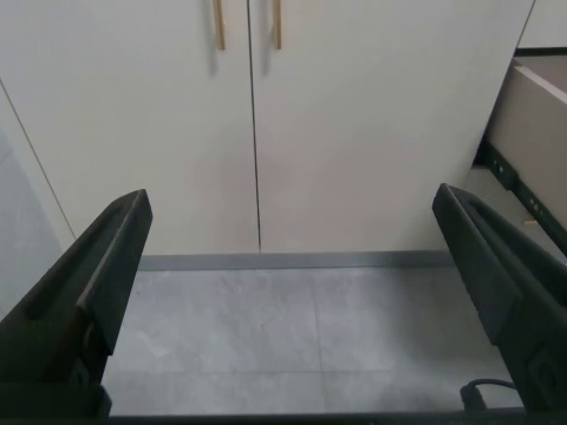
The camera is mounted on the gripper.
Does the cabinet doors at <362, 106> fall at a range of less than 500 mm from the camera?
No
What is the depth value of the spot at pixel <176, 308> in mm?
Around 920 mm.
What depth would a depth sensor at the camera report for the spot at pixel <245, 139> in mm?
Roughly 698 mm.
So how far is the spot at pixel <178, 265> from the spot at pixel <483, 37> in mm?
About 811 mm, straight-line.
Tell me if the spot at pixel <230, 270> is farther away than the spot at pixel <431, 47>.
Yes
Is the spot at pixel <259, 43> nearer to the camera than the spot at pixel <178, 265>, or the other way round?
The closer one is the spot at pixel <259, 43>.
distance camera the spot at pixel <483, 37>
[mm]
Maybe 602 mm.
